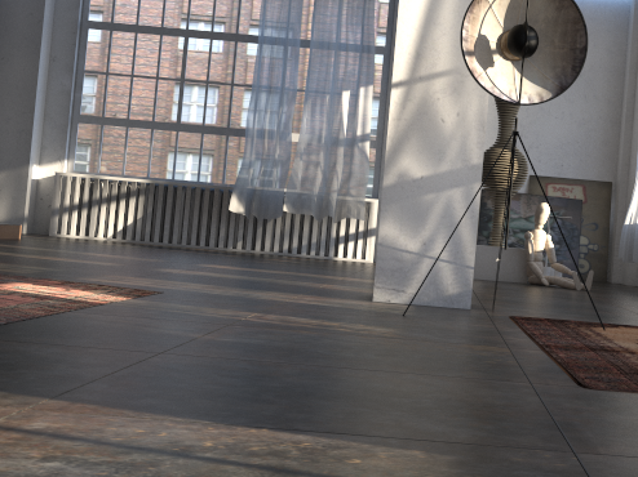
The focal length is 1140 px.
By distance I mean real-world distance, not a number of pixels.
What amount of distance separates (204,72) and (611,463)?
14224 mm

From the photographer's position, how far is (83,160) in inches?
636

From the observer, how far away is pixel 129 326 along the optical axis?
423 centimetres

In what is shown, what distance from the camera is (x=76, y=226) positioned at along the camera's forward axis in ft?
52.1

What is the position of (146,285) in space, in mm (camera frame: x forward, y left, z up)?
(6699, 965, -265)

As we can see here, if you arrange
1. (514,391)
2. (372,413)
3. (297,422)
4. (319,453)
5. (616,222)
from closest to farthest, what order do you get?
(319,453) → (297,422) → (372,413) → (514,391) → (616,222)

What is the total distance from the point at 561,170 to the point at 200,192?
16.1ft

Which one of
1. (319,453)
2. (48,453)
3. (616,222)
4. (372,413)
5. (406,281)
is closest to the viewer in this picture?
(48,453)

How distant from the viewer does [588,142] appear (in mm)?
15452

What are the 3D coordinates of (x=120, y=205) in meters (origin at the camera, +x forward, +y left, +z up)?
(15.78, 2.62, 0.45)

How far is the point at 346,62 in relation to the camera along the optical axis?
1557 centimetres

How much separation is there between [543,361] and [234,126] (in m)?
12.2

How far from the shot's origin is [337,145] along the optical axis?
50.2 ft

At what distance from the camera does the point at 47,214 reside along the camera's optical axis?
640 inches

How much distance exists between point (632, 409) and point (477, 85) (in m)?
4.07

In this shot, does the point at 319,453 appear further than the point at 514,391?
No

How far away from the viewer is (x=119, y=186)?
15.9 metres

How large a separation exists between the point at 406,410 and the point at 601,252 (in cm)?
1309

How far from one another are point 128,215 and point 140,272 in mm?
7817

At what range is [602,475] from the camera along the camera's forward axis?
6.78ft

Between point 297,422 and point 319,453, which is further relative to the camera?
point 297,422

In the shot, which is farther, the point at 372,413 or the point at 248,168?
the point at 248,168

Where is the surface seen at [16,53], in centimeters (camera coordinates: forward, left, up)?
(1591, 401, 249)
